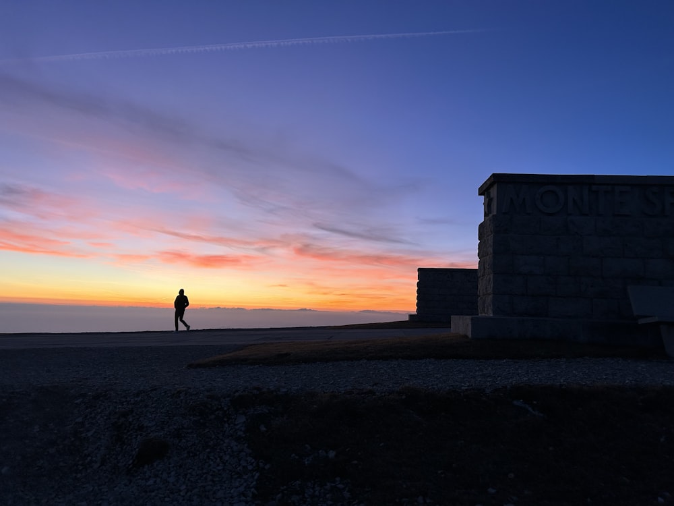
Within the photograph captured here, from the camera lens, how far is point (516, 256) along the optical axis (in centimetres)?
1508

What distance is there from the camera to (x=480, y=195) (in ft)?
56.1

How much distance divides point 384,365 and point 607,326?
6406mm

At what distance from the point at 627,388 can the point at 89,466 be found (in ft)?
29.9

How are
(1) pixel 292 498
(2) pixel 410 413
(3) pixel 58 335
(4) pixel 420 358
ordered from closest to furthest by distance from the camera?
(1) pixel 292 498 < (2) pixel 410 413 < (4) pixel 420 358 < (3) pixel 58 335

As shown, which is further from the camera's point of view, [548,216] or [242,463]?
[548,216]

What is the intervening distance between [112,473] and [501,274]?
10746 millimetres

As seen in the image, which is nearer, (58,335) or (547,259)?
(547,259)

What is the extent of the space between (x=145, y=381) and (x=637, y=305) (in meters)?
11.9

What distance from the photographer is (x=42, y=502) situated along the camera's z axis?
25.7 feet

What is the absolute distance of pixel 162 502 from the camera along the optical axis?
24.9ft

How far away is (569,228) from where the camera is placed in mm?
15070

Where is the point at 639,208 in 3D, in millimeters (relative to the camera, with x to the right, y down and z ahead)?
(8310, -1229, 15086)

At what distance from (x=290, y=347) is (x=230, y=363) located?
7.89 feet

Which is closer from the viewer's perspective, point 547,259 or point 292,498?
point 292,498

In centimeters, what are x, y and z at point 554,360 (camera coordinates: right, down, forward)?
(503, 249, 1273)

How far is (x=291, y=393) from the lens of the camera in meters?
9.66

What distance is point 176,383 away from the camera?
1091cm

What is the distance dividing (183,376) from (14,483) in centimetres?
414

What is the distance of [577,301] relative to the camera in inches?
586

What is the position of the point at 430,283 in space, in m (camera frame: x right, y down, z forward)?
(5.25, 1.69, 30.92)

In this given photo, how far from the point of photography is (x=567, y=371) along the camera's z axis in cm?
1121

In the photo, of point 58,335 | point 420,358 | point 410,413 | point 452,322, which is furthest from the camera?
point 58,335
